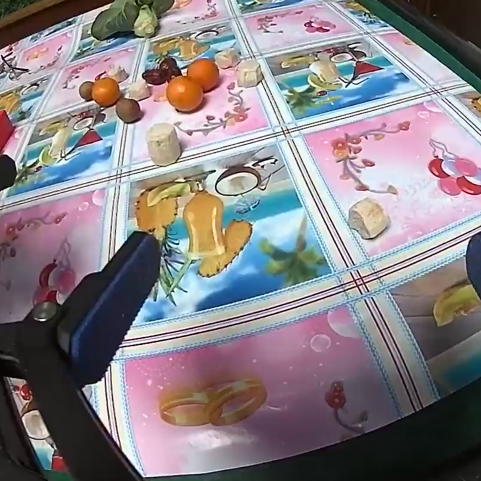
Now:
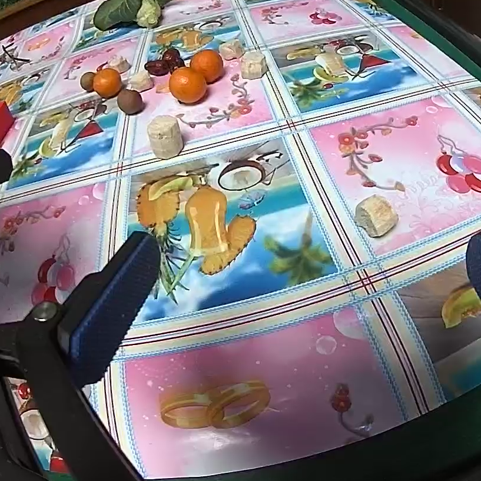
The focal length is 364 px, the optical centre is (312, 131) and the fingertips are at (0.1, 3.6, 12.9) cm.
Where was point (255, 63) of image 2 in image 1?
[250, 72]
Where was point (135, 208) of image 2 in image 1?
[134, 214]
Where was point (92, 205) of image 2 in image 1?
[92, 211]
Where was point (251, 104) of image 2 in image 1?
[246, 112]
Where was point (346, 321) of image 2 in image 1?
[340, 320]
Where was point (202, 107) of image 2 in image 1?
[198, 115]
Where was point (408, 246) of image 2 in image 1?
[400, 247]
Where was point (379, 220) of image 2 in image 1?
[371, 222]
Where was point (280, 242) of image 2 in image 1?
[275, 245]
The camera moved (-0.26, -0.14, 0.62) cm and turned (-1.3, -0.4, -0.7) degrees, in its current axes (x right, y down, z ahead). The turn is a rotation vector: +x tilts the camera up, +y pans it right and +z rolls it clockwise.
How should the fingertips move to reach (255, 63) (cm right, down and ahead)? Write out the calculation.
Match in image 1: (250, 72)
Lens distortion: small
With the camera's turn undone = (250, 72) rotated by (1.3, 0.4, 0.7) degrees = (253, 63)
Disparity in x = 253 − 255 = -2 px, too small to triangulate
Depth by eye ≈ 32.9 cm
Right of the camera ≈ -5.2 cm
Down from the camera ≈ -6.3 cm
From the fingertips = (right, down, depth) − fingertips = (-5.2, -6.3, 32.9) − (0.1, 3.6, 12.9) = (-5.3, -9.9, 20.0) cm
Between the fingers? no
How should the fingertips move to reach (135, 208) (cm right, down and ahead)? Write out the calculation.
Match in image 1: (134, 214)
Lens distortion: too large to triangulate
Depth by eye ≈ 21.9 cm
Right of the camera ≈ -11.8 cm
Down from the camera ≈ 5.1 cm
From the fingertips = (right, down, depth) − fingertips = (-11.8, 5.1, 21.9) − (0.1, 3.6, 12.9) = (-11.9, 1.5, 9.0) cm
Between the fingers? no
